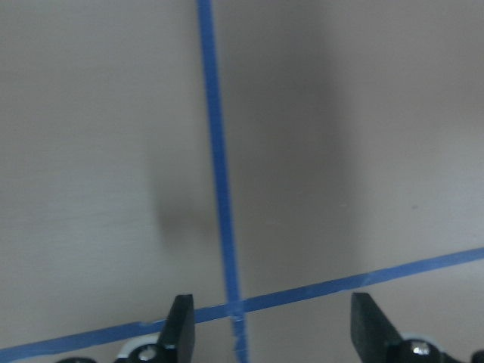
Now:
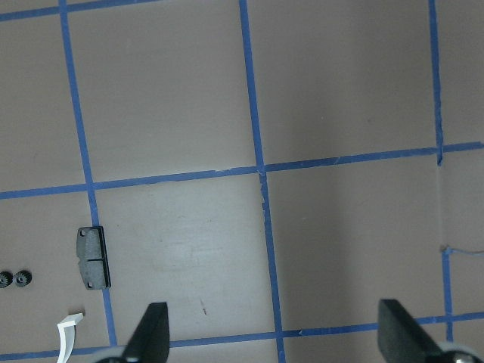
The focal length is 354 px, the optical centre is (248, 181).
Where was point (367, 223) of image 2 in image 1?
out of view
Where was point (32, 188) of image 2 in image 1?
out of view
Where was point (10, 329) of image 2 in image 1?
out of view
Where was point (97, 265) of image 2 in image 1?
out of view
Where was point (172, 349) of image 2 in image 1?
out of view
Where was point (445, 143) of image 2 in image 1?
out of view
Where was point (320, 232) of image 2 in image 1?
out of view
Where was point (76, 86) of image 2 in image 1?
out of view
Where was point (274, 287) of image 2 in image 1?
out of view
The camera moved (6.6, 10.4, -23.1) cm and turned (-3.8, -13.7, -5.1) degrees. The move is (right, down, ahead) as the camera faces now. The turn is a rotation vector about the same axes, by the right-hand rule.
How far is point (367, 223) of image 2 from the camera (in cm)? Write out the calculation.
Match in image 1: out of view, so can't triangulate
Estimated depth: about 49.3 cm
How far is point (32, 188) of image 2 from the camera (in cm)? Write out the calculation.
Match in image 1: out of view, so can't triangulate
Estimated depth: about 49.2 cm
